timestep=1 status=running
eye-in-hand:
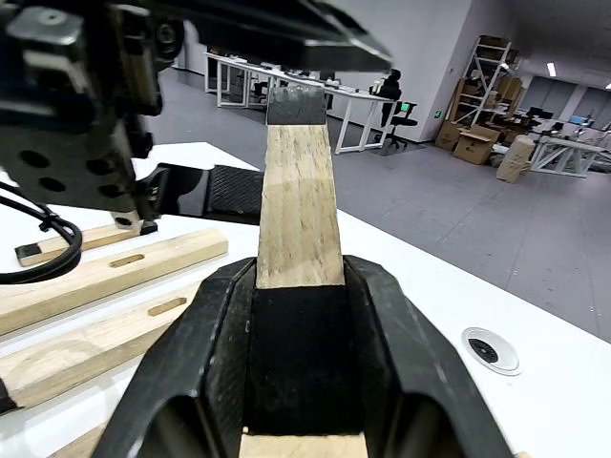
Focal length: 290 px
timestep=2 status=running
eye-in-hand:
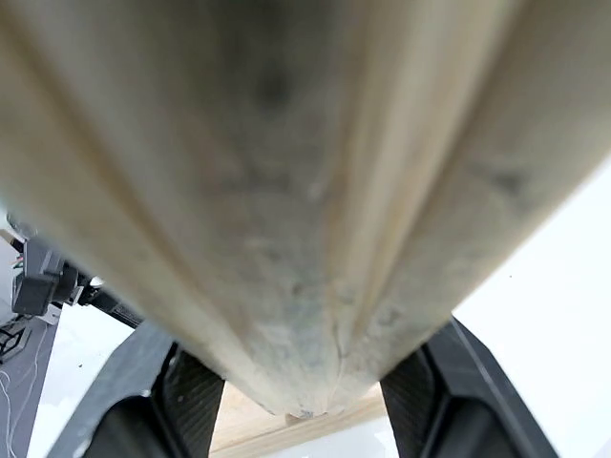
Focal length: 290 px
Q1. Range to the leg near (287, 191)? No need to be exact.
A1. 42 mm.

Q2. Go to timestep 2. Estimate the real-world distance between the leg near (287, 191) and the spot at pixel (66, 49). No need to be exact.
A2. 31 mm.

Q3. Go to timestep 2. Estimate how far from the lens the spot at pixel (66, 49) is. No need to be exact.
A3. 33 mm.

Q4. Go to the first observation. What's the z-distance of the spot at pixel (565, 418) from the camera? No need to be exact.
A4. 248 mm.

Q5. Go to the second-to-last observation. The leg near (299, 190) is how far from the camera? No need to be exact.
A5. 109 mm.

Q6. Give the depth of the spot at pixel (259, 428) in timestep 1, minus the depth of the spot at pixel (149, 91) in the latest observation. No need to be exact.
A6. 33 mm.

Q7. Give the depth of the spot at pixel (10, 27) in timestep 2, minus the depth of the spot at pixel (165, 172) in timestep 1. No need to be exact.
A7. -107 mm.

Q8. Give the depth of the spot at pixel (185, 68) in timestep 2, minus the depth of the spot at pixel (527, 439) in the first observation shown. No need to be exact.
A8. -194 mm.

